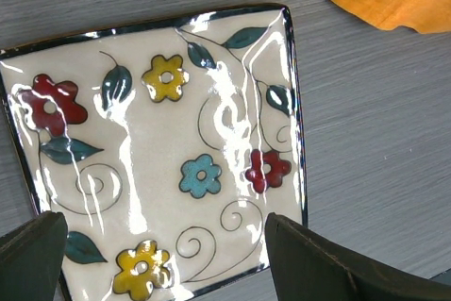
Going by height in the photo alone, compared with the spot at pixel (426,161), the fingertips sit lower.
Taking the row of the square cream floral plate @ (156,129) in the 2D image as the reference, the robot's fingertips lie below it.
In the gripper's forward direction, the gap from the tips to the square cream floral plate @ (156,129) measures 0.113 meters.
